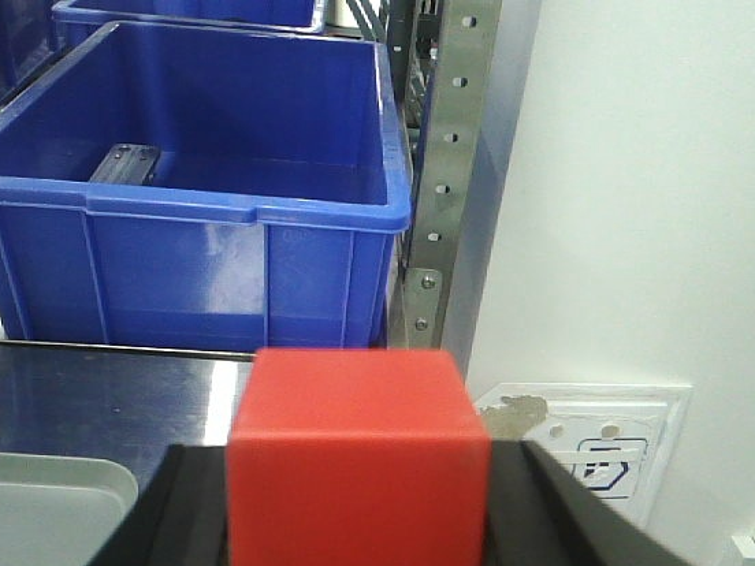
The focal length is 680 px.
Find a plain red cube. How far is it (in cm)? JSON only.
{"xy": [357, 457], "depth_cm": 7.9}
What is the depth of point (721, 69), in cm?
69.1
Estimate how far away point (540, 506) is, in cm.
8.9
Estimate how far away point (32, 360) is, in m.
0.54
